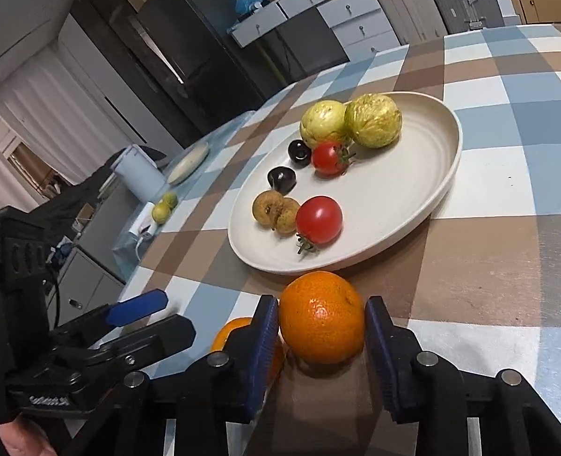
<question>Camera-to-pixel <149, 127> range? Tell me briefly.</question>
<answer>Maybe 116.4 in.</answer>
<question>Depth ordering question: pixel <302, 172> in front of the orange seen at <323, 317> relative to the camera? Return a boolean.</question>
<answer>False</answer>
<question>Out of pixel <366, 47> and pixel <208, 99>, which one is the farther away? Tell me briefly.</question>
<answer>Looks like pixel <208, 99>.</answer>
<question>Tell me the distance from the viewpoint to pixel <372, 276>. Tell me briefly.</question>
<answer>It's 6.2 in away.</answer>
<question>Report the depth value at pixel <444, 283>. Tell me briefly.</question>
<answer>That's 5.0 in.</answer>
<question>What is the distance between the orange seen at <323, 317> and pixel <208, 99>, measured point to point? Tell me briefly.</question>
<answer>It comes to 100.4 in.</answer>
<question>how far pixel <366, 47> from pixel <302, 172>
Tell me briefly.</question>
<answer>Best guess: 66.2 in.</answer>
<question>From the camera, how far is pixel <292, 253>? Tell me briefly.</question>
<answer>8.1 in or so.</answer>
